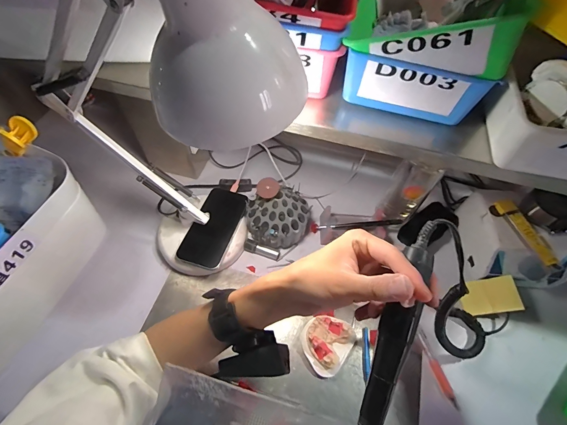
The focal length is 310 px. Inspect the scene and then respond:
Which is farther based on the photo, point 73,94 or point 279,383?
point 279,383

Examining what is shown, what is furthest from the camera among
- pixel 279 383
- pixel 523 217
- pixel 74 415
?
pixel 523 217

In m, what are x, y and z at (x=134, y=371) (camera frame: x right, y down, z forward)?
(-0.161, 0.171, 0.331)

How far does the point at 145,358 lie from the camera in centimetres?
33.7

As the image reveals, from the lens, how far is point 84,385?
0.31 meters

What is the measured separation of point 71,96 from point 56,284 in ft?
0.89

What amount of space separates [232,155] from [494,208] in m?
0.47

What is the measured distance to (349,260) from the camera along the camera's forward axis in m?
0.26

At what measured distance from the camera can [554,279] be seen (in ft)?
1.56

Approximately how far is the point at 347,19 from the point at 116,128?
601 millimetres

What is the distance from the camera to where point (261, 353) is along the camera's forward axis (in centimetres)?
30.9

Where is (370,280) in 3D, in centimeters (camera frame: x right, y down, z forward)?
(6.5, 5.2, 23.2)

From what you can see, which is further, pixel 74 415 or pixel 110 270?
pixel 110 270

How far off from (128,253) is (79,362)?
8.15 inches

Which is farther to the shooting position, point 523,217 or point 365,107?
point 523,217

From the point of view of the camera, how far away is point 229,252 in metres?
0.48

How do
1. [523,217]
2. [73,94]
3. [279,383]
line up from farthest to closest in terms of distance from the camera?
[523,217]
[279,383]
[73,94]

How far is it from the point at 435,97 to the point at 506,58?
0.06 meters

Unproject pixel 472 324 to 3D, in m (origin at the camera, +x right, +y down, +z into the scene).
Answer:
(0.282, 0.167, 0.457)

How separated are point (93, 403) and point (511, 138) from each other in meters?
0.47

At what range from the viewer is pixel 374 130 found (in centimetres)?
37.3

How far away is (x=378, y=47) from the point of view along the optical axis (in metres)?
0.29

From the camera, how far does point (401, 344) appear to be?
0.755 feet
